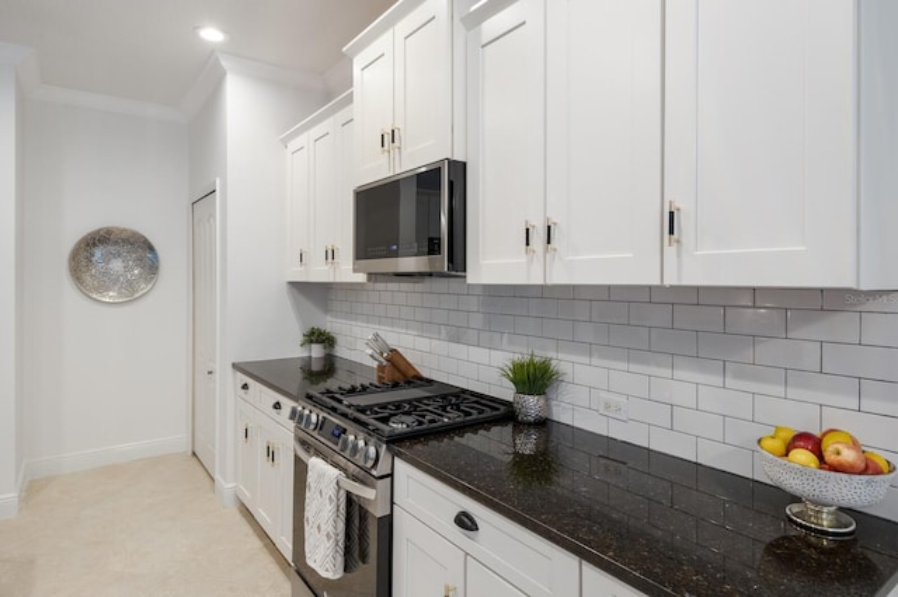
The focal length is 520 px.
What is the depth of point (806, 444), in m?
1.16
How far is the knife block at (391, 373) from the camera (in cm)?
270.3
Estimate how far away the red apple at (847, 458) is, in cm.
106.7
